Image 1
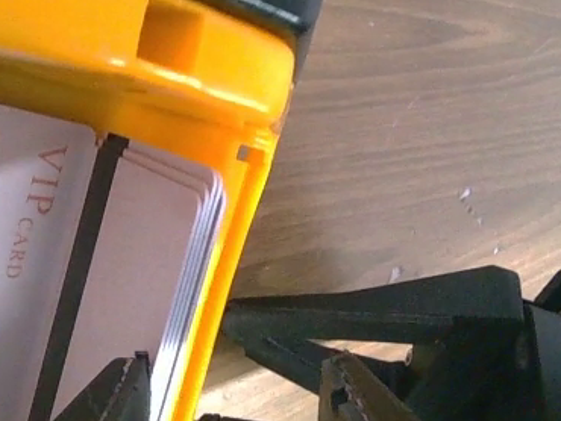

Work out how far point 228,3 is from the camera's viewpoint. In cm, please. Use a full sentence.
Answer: The photo places point 228,3 at a depth of 6.2 cm.
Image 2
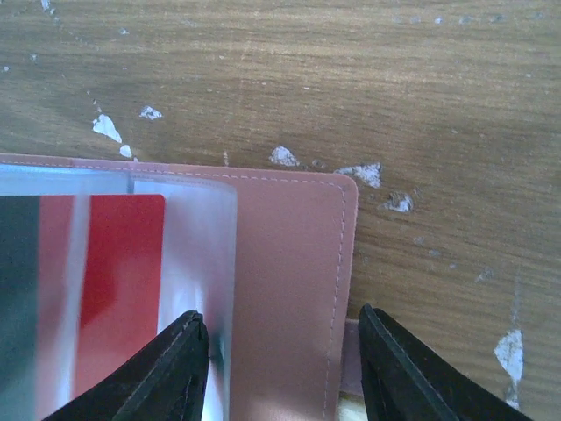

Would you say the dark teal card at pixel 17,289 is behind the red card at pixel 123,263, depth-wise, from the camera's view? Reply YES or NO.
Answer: NO
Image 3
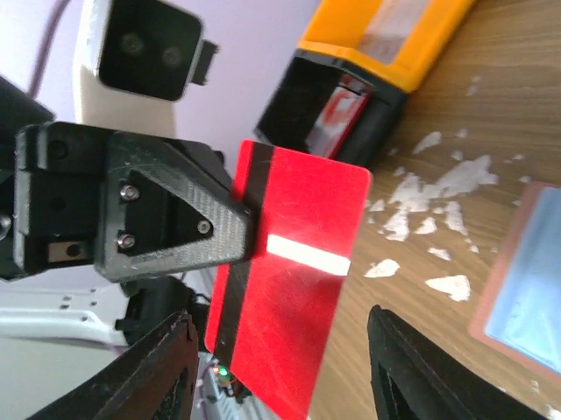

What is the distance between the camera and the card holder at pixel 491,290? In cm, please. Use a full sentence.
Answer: The distance from the camera to the card holder at pixel 491,290 is 21.3 cm.
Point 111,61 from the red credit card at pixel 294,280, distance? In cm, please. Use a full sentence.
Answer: The straight-line distance between point 111,61 and the red credit card at pixel 294,280 is 11.9 cm.
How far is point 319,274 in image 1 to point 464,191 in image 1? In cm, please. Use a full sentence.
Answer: The straight-line distance between point 319,274 in image 1 and point 464,191 in image 1 is 7.7 cm.
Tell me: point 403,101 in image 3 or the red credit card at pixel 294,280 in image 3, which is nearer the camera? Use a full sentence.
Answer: In the depth comparison of point 403,101 in image 3 and the red credit card at pixel 294,280 in image 3, the closer one is the red credit card at pixel 294,280 in image 3.
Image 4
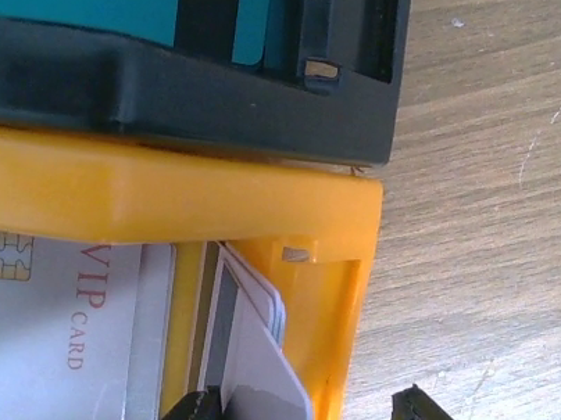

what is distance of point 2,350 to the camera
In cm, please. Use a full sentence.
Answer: Point 2,350 appears at a camera distance of 12.4 cm.
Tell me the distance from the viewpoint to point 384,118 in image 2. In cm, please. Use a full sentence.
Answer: The z-distance from the camera to point 384,118 in image 2 is 9.3 cm.
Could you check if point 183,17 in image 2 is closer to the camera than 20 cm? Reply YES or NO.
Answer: YES
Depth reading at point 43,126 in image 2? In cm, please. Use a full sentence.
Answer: Point 43,126 in image 2 lies at roughly 12.9 cm from the camera.
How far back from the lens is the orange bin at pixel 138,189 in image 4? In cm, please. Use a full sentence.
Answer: The camera sees the orange bin at pixel 138,189 in image 4 at a depth of 5.7 cm.
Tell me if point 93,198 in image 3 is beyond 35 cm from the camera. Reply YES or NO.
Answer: NO
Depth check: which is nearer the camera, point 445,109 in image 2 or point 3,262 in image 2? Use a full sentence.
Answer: Of the two, point 445,109 in image 2 and point 3,262 in image 2, the one nearest the camera is point 3,262 in image 2.
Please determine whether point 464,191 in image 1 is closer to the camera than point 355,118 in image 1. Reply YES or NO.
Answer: NO
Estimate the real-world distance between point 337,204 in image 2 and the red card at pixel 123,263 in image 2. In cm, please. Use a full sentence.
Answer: The distance from point 337,204 in image 2 to the red card at pixel 123,263 in image 2 is 6.3 cm.
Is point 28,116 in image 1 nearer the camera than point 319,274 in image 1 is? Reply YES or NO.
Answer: YES
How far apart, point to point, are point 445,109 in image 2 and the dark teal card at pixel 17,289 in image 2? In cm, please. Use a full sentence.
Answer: The Euclidean distance from point 445,109 in image 2 to the dark teal card at pixel 17,289 in image 2 measures 10.8 cm.
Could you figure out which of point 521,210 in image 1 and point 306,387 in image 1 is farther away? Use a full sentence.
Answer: In terms of distance to the camera, between point 521,210 in image 1 and point 306,387 in image 1 the larger belongs to point 521,210 in image 1.
